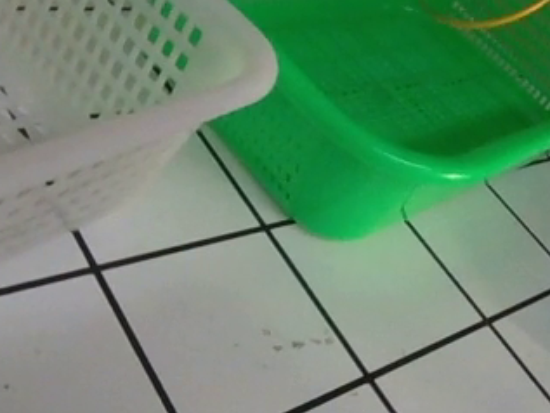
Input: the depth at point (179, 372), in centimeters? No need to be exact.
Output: 30 cm.
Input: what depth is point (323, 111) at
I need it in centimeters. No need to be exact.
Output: 30 cm.
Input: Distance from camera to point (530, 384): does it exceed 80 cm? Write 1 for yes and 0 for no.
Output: 0
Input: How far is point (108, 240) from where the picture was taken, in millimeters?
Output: 334 mm.
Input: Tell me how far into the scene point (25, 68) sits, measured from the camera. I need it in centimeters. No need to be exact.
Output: 38 cm.
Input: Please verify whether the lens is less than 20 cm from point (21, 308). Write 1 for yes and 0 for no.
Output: 0
